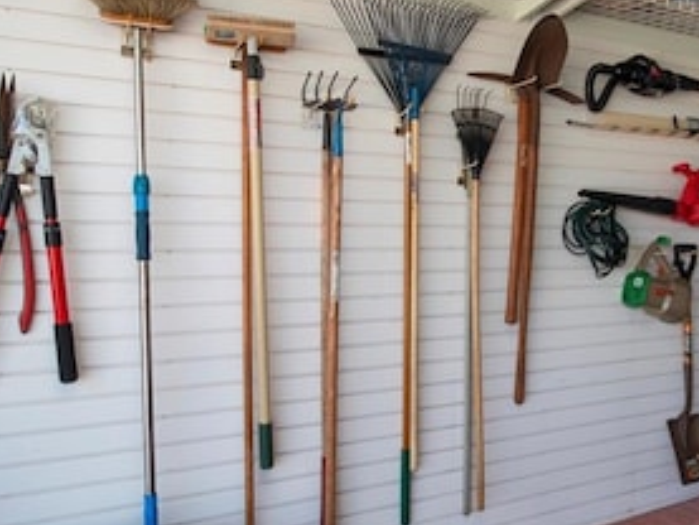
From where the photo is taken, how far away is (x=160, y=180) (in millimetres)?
2445

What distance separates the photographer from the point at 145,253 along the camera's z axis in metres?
2.35

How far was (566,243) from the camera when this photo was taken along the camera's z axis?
302 centimetres

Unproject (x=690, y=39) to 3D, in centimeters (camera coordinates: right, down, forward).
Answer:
(160, -106, 321)

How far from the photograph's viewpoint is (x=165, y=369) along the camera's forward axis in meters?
2.48

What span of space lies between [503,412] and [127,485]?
4.39 ft

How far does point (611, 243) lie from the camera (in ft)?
9.82

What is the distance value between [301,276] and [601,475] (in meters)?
1.65

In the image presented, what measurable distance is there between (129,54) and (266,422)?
3.92ft

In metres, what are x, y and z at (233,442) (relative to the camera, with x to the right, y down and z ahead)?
(-0.34, 0.57, 2.57)

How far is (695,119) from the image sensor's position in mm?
3261

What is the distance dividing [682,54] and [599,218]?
3.20 ft

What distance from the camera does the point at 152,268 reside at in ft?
8.04

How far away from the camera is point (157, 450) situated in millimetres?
2495

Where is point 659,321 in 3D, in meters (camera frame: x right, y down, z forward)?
(1.44, 0.28, 3.26)

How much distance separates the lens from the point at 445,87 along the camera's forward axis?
2.76 meters

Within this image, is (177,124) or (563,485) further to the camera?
(563,485)

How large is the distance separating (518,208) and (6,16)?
67.9 inches

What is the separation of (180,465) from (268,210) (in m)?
0.83

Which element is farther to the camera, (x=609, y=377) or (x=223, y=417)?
(x=609, y=377)

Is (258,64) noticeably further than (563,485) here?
No
